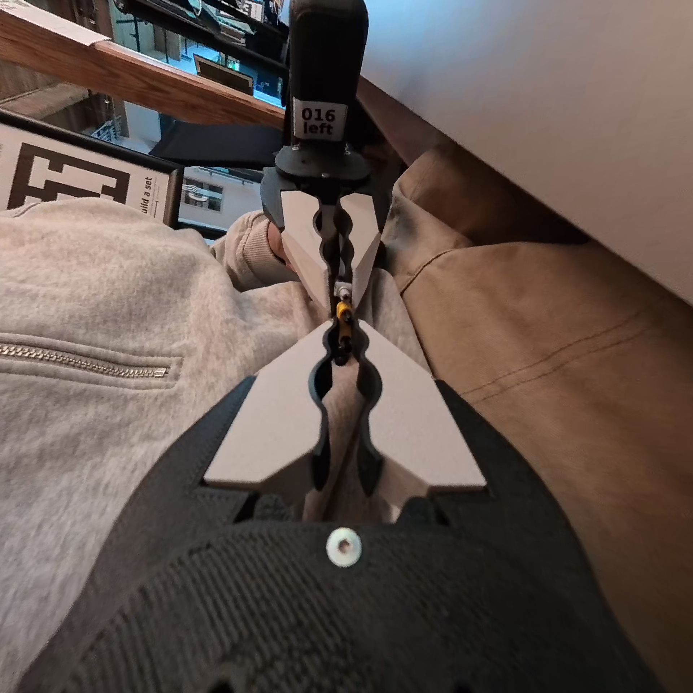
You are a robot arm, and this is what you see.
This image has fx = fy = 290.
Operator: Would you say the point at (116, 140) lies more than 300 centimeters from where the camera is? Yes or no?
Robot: yes
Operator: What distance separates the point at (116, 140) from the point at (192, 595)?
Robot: roughly 663.3 centimeters
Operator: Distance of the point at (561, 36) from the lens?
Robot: roughly 9.3 centimeters
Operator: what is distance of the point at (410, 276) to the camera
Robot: roughly 19.6 centimeters
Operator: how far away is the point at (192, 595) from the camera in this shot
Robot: roughly 4.4 centimeters
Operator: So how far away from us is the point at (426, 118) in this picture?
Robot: roughly 16.3 centimeters
